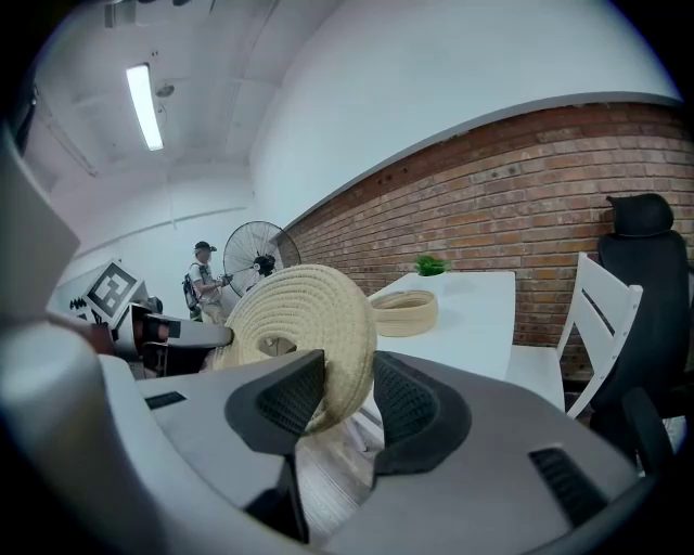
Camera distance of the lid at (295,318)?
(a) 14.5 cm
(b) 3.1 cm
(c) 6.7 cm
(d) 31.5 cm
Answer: (a) 14.5 cm
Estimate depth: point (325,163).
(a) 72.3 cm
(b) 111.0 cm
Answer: (b) 111.0 cm
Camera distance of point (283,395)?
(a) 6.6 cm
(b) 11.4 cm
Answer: (a) 6.6 cm
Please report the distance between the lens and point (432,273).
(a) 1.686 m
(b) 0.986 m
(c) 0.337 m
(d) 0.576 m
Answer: (d) 0.576 m
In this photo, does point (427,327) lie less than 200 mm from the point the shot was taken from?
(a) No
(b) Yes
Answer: (a) No
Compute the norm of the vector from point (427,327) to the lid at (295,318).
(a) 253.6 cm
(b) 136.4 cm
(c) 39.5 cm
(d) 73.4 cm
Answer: (c) 39.5 cm
